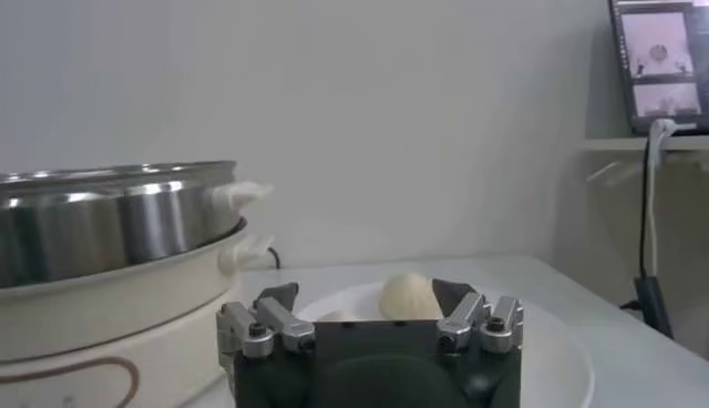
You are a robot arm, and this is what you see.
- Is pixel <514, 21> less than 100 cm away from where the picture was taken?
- yes
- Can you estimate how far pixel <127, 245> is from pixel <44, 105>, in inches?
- 20 in
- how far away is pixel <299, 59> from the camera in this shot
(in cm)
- 65 cm
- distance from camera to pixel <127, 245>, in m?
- 0.28 m
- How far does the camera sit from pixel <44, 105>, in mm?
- 604 mm
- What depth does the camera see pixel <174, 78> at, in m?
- 0.62 m
